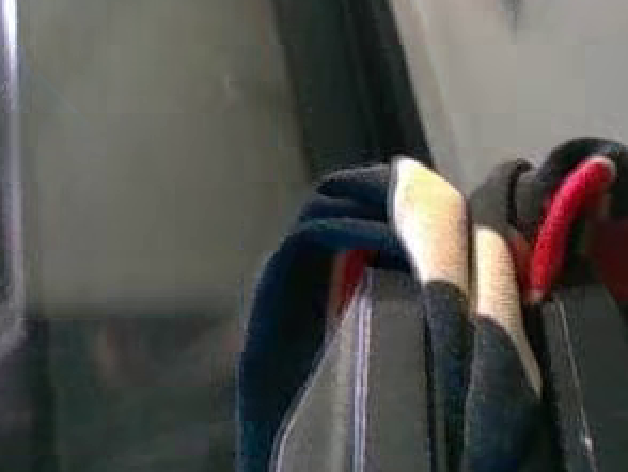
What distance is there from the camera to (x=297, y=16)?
0.862m

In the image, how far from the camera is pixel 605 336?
81 millimetres

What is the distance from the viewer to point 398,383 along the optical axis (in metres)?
0.076

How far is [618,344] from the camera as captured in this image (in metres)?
0.080

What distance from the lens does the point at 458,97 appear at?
850 mm

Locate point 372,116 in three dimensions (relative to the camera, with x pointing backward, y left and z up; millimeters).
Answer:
(-855, -59, 120)

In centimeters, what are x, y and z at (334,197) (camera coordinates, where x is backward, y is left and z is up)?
(-11.1, -0.3, 0.5)

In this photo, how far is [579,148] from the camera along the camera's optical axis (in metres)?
0.102

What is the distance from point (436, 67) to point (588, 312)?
2.668 ft

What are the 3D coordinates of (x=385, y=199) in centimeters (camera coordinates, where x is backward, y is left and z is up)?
(-10.5, -0.9, 0.5)

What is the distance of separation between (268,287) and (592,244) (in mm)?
40

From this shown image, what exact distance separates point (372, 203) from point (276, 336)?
0.068 ft

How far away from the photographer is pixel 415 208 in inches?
3.86

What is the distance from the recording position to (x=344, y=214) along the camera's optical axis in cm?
10.9

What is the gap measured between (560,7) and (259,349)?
695mm

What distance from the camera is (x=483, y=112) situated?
0.821m

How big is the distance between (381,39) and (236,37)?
14.7 cm
